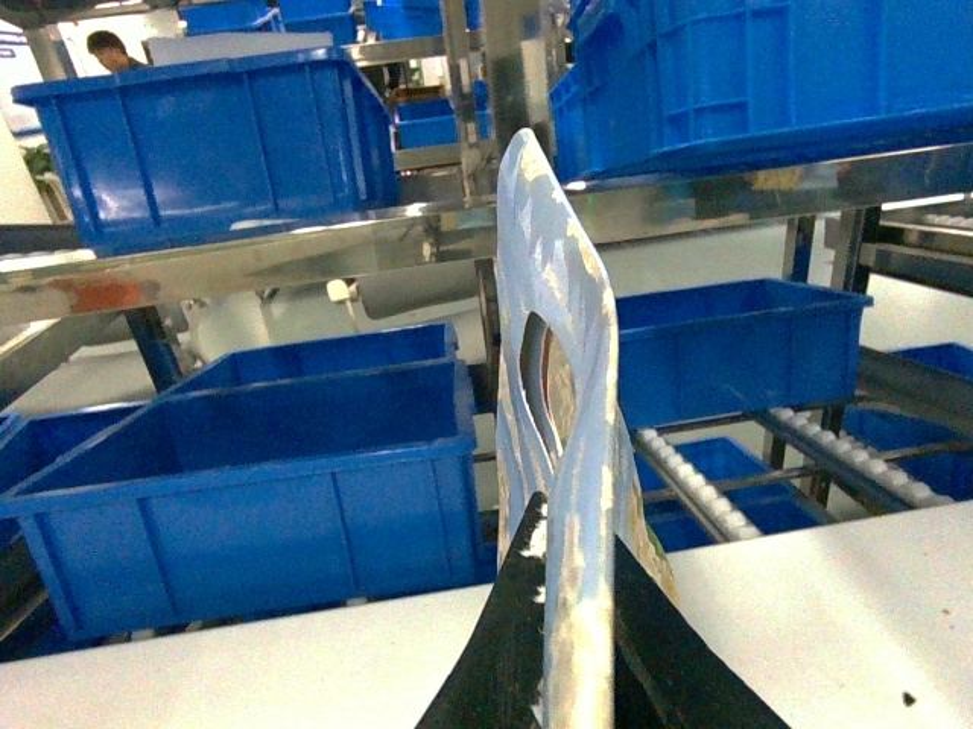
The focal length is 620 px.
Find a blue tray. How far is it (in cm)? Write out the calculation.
Location: (251, 500)
Opposite edges: (24, 531), (471, 469)
Span in pixels = √((471 - 24)² + (531 - 469)²) = 451 px
Real span ≈ 43.6 cm
Distance = focal length · real span / span in pixels = 620 · 43.6 / 451 = 59.9 cm
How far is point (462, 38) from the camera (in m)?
1.005
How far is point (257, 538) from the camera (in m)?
0.610
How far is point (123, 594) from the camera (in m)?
0.616
